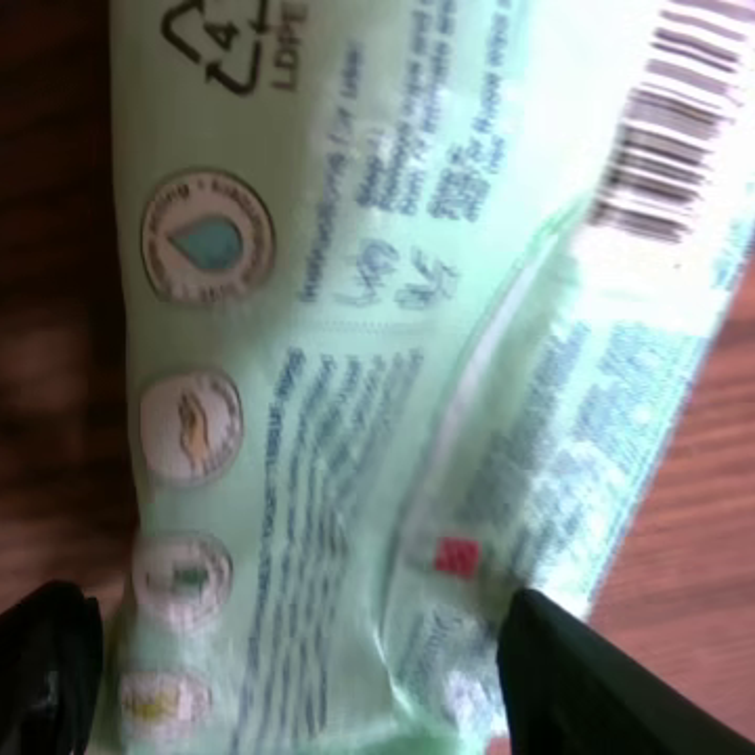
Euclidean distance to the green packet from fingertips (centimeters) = 6.3
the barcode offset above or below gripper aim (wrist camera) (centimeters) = up: 6.7
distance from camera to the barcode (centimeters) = 6.6
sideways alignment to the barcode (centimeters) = right: 3.9
